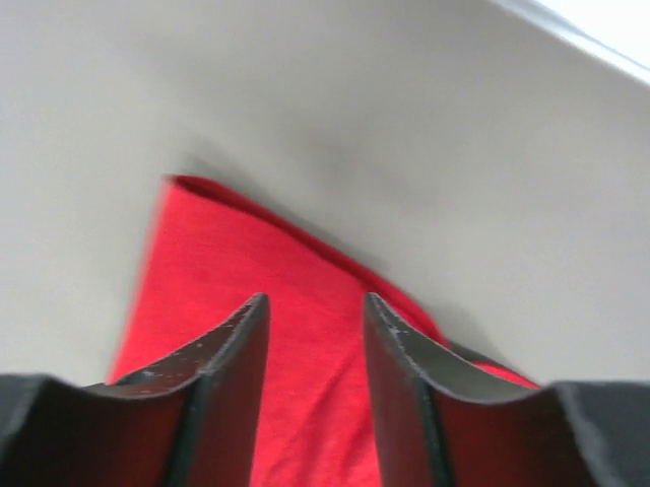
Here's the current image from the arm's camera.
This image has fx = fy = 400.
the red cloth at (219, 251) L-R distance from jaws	2 inches left.
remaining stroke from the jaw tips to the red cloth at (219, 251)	2 inches.
